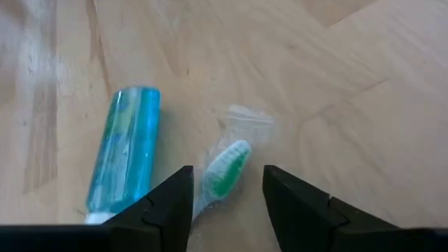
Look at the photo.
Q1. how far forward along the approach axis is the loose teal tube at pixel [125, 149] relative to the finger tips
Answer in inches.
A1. About 0.5 inches

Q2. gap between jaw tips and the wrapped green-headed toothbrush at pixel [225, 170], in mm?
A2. About 3 millimeters

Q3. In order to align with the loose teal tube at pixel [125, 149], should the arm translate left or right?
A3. Left

